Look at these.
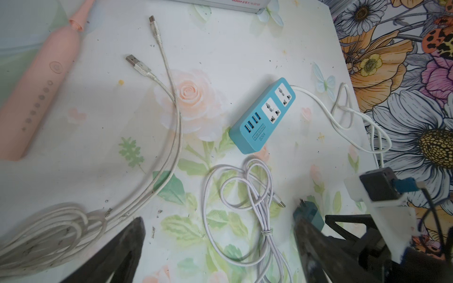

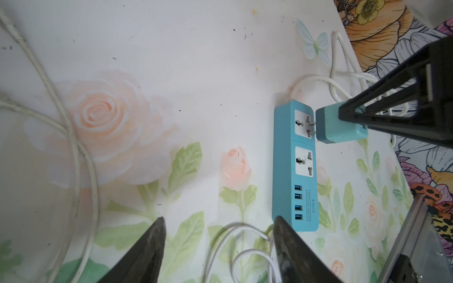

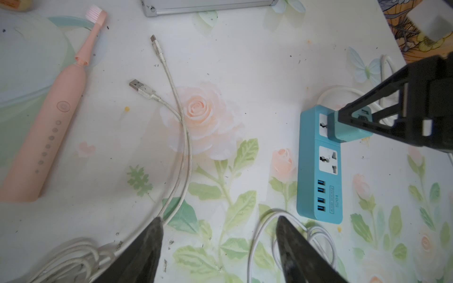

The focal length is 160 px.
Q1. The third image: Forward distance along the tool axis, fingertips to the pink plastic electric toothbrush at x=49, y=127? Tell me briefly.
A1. Around 84 mm to go.

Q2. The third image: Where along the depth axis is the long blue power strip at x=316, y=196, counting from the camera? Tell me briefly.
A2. 215 mm, roughly.

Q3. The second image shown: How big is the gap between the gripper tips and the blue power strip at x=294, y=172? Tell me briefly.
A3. Looks like 140 mm.

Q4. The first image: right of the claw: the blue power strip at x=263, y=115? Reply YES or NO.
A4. YES

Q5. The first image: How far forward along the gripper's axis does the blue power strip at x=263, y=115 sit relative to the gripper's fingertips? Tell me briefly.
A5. Roughly 192 mm.

